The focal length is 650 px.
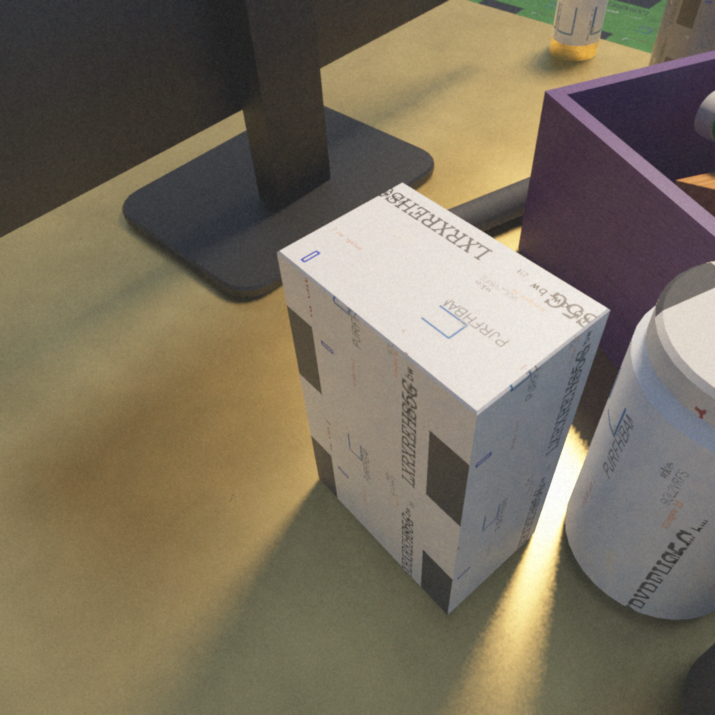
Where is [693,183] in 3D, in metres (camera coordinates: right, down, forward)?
(0.194, -0.101, 0.378)

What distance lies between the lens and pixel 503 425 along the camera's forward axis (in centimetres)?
20.8

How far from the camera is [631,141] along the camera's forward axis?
16.92 inches

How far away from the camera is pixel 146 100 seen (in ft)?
1.33

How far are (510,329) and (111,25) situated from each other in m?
0.30

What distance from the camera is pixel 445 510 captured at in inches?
9.58

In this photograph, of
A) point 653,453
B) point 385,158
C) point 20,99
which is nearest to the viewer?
point 653,453

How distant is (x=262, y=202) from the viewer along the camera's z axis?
51.6cm

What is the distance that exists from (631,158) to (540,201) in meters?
0.09

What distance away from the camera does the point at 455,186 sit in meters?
0.53

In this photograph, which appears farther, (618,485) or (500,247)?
(618,485)

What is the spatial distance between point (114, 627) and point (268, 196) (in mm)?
323

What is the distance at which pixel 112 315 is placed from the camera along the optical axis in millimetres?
455

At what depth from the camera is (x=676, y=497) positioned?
0.23 meters

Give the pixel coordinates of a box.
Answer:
[435, 382]

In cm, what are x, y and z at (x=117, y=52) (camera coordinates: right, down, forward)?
(-13.8, -17.6, 37.8)

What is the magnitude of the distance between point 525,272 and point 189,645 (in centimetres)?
22.9

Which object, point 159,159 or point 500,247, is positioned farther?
point 159,159
